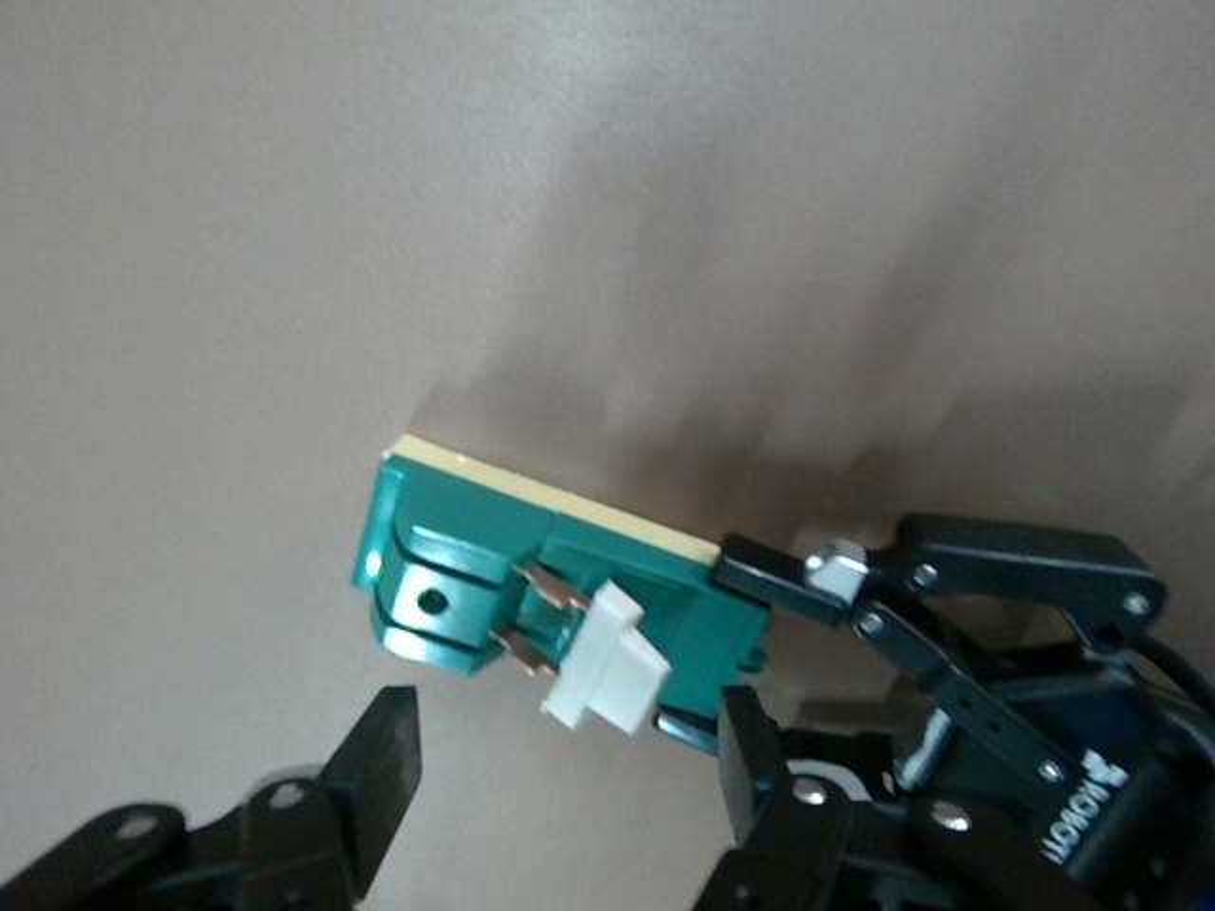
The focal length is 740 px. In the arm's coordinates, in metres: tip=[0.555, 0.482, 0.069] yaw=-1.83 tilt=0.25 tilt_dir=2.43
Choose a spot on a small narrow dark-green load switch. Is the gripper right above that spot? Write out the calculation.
Small narrow dark-green load switch: pixel (483, 564)
Spot straight below the gripper: (579, 662)
Offset right in the picture ~ -0.025 m
Offset up in the picture ~ 0.024 m
Picture right, in the arm's axes = (cos(yaw), sin(yaw)) = (cos(-1.83), sin(-1.83)) = (-0.256, -0.967)
Picture up, in the arm's axes = (-sin(yaw), cos(yaw)) = (0.967, -0.256)
Move = offset right * picture right + offset up * picture up = -0.025 * (-0.256, -0.967) + 0.024 * (0.967, -0.256) = (0.030, 0.018) m
New position = tip + move = (0.555, 0.482) + (0.030, 0.018) = (0.585, 0.500) m
Length of the move = sqrt(0.030**2 + 0.018**2) = 0.035 m
Lined up (within 0.02 m)? 0.035 >= 0.02, so no
